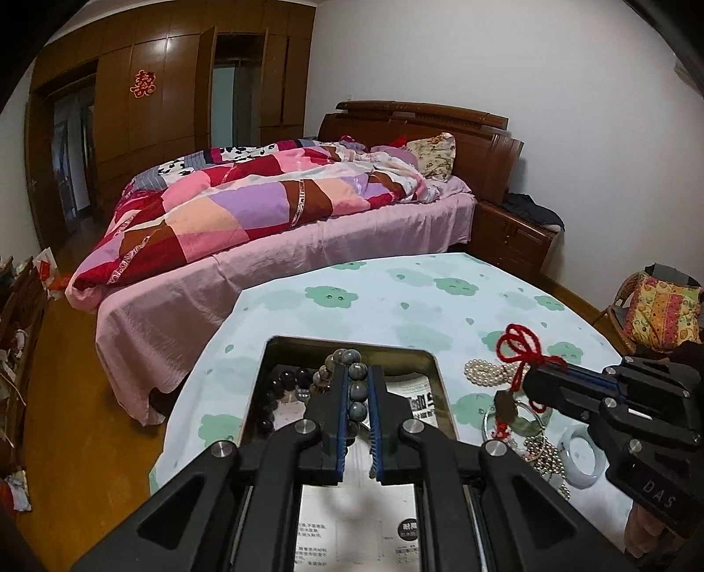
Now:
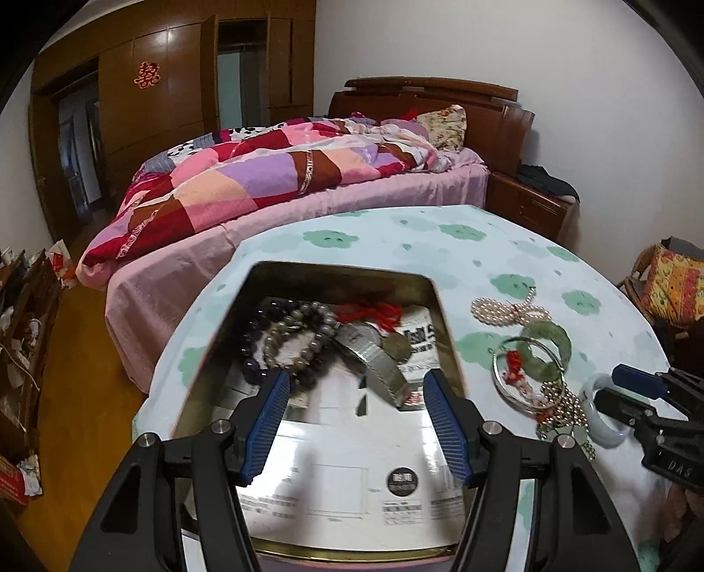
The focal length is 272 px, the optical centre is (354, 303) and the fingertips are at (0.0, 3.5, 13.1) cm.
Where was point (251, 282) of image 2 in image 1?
[266, 356]
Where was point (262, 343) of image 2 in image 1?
[278, 412]
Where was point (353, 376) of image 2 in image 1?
[364, 443]
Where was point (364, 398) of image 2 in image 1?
[375, 463]
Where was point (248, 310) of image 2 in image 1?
[264, 383]
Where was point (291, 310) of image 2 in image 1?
[302, 379]
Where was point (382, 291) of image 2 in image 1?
[385, 360]
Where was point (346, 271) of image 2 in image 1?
[355, 346]
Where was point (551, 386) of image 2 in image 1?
[533, 441]
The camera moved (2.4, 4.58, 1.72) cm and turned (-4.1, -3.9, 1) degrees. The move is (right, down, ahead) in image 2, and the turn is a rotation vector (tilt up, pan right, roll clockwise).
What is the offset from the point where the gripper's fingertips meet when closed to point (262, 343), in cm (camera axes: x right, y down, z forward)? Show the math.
In image 1: (278, 412)
Lens distortion: too large to triangulate
Depth by eye ~ 20.0 cm
Right of the camera ~ -7.2 cm
Down from the camera ~ 3.1 cm
From the fingertips = (right, down, depth) - fingertips = (-7.2, 3.1, 20.0) - (0.0, 3.5, 13.1) = (-7.2, -0.4, 6.9) cm
If I closed now, would that point be between the fingertips? no
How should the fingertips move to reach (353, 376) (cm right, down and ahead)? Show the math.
In image 1: (364, 443)
Lens distortion: too large to triangulate
Depth by eye ~ 18.7 cm
Right of the camera ~ -0.1 cm
Down from the camera ~ 5.2 cm
From the fingertips = (right, down, depth) - fingertips = (-0.1, 5.2, 18.7) - (0.0, 3.5, 13.1) = (-0.1, 1.7, 5.6) cm
If I closed now, would that point be between the fingertips? no
